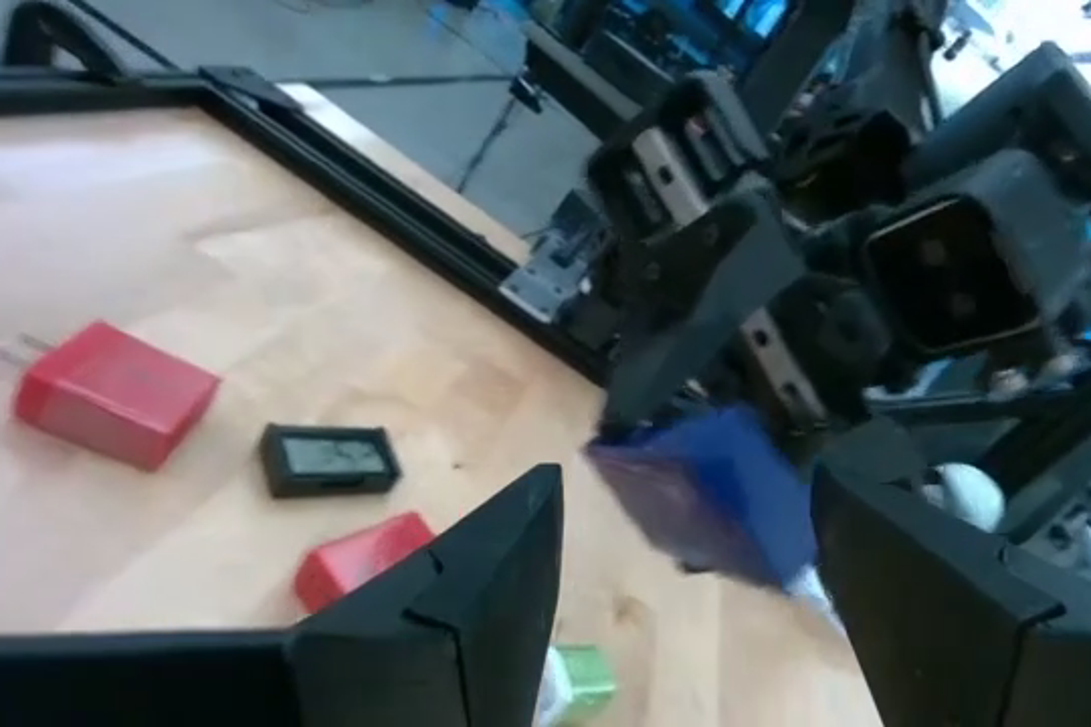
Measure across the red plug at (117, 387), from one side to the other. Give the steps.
Actual span ≈ 4.9 cm
Edges: (89, 447), (139, 341)
Apparent span = √((139 − 89)² + (447 − 341)²) = 117 px
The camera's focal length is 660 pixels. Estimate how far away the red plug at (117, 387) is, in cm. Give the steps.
Distance from the camera = focal length × actual span / apparent span = 660 × 4.9 / 117 = 27.6 cm
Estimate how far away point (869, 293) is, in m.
0.211
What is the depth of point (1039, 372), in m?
0.200
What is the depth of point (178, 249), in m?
0.386
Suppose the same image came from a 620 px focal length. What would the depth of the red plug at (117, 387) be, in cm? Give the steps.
Distance from the camera = focal length × actual span / apparent span = 620 × 4.9 / 117 = 26.0 cm
